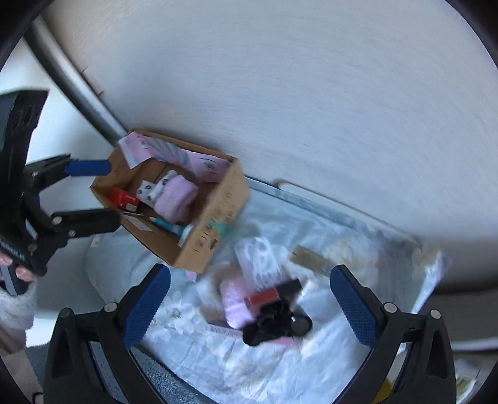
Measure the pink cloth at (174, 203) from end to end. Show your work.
Actual size ≈ 7.4 cm
Edges: (166, 219), (188, 180)
Size in the image = √((188 − 166)² + (219 − 180)²) = 45 px
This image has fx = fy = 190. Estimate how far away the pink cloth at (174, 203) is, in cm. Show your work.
Distance from the camera = focal length × actual size ÷ size in the image = 190 × 7.4 ÷ 45 = 31.2 cm
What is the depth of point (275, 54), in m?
0.112
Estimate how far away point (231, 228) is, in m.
0.318
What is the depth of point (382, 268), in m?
0.237
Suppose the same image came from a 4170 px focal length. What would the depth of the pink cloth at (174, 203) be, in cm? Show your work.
Distance from the camera = focal length × actual size ÷ size in the image = 4170 × 7.4 ÷ 45 = 685.7 cm
